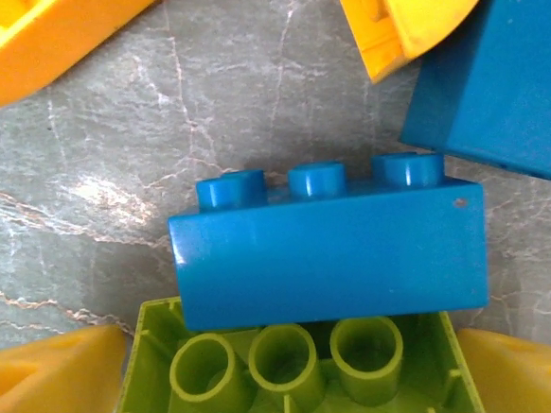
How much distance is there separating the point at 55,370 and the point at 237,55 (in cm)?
7.2

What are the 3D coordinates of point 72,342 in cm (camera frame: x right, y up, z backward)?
(-4.4, -3.0, -8.2)

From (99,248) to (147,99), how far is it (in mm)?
39

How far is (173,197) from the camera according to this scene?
0.090 metres

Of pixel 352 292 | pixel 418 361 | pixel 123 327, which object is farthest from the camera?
pixel 123 327

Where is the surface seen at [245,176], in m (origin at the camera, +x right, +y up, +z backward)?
(-0.005, 0.005, -0.065)

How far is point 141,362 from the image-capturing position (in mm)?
78

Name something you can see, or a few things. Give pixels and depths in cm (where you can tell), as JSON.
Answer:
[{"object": "upturned lime green lego", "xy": [305, 369]}, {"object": "blue lego", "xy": [328, 250], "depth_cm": 5.5}]

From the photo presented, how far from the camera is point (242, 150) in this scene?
8.6cm

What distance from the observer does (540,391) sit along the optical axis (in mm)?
60

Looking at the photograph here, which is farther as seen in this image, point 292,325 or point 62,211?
point 62,211

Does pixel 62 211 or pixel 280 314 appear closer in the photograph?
pixel 280 314

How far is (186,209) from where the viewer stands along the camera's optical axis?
0.294 ft

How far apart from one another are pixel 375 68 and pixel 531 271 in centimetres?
6.0

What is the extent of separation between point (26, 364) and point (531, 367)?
96 mm

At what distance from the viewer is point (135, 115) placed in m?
0.087

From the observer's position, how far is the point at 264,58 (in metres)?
0.081

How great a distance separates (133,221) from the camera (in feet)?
0.303
